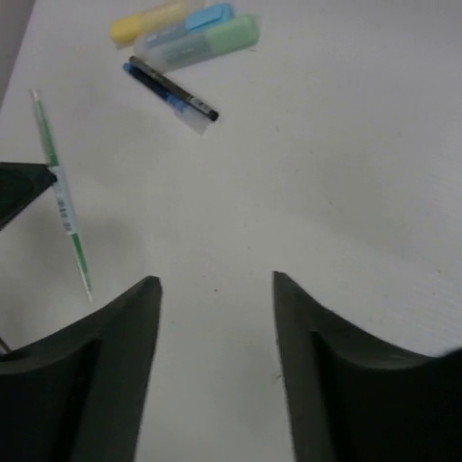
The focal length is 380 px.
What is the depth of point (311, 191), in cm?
29.6
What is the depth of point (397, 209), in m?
0.262
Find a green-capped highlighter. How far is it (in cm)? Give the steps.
Position in the image: (238, 34)
Opposite edges: (200, 32), (208, 58)
Apparent size = √((208 − 200)² + (58 − 32)²) = 27 px
Actual size ≈ 2.3 cm
Depth = focal length × actual size / apparent size = 380 × 2.3 / 27 = 32.4 cm
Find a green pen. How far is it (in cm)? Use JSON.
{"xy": [62, 192], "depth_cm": 26.0}
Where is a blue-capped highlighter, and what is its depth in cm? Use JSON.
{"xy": [180, 29], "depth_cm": 36.3}
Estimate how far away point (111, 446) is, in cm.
8.5
